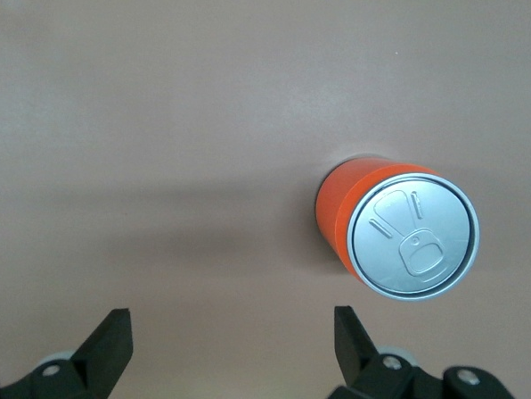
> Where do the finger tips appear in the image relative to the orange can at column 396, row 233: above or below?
In the image, the finger tips are below the orange can at column 396, row 233.
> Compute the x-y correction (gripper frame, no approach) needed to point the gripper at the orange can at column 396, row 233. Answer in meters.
You'd move 0.191 metres right and 0.031 metres down.
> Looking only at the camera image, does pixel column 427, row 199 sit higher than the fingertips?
Yes.
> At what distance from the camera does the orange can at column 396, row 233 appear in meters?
Maybe 0.433 metres.
